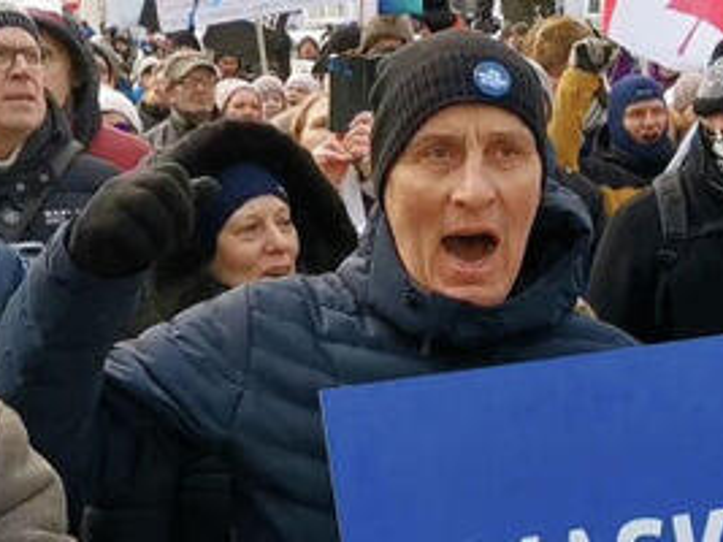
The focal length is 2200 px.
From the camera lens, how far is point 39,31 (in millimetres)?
5828

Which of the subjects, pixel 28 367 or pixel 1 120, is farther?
pixel 1 120

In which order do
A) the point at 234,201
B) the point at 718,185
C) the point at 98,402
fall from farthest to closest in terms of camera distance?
the point at 718,185 > the point at 234,201 > the point at 98,402

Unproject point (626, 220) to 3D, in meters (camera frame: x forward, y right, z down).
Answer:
(5.46, 0.66, -0.12)

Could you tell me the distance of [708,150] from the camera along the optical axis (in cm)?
556

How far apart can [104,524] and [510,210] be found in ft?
2.11

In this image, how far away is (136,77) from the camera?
53.5 feet

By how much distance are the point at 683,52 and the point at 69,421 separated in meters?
5.31

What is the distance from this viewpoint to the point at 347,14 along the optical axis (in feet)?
44.4

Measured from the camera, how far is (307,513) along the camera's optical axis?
269 centimetres

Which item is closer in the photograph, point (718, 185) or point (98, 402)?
point (98, 402)

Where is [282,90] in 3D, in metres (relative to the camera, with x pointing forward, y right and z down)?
(11.10, -0.40, -0.91)

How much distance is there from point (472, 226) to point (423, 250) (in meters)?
0.09

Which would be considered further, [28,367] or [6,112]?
[6,112]

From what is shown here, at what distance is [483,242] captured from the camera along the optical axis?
2.79m

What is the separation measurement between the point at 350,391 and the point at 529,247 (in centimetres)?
60

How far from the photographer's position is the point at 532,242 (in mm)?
2886

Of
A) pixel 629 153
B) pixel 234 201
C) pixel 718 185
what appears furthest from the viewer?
pixel 629 153

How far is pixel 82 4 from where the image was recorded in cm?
2196

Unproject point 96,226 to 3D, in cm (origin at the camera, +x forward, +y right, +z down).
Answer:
(239, -29, -5)

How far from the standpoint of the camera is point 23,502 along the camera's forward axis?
7.01 feet

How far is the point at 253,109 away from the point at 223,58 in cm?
730

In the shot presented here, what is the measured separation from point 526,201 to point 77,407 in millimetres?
643
